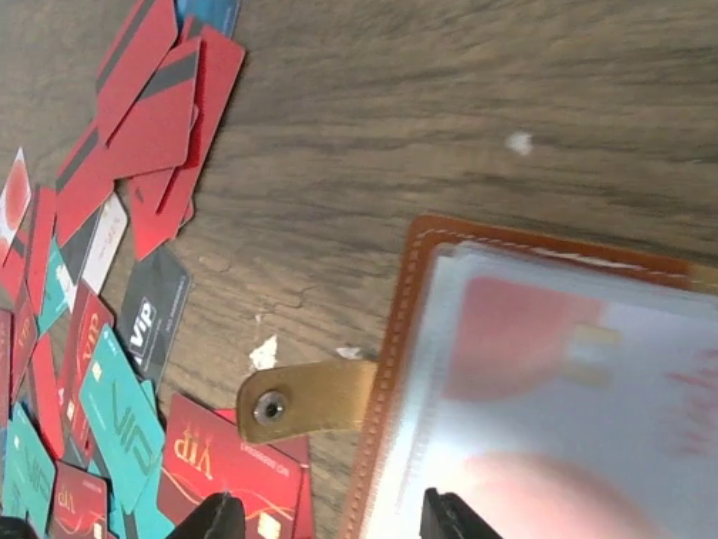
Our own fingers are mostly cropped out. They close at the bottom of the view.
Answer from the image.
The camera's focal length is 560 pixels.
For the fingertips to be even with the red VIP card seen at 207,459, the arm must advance 11 centimetres.
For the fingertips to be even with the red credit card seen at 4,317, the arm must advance 33 centimetres.
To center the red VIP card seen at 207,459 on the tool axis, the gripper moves 5 centimetres left and 7 centimetres down.
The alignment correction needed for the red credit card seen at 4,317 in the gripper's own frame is 26 centimetres left and 11 centimetres down.
